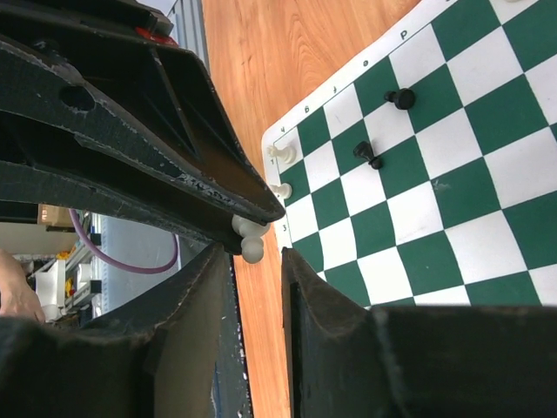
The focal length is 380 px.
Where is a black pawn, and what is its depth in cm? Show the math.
Pixel: (402, 97)
Edge pixels: (385, 98), (415, 98)
Size in pixels = 415 - 385 = 30 px
Real size ~ 2.3 cm
Depth = focal length * real size / size in pixels = 380 * 2.3 / 30 = 29.1 cm
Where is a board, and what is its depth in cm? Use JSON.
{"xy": [489, 219], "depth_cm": 22.8}
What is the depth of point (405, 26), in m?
0.29
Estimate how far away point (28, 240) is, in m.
3.65
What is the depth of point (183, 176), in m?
0.13
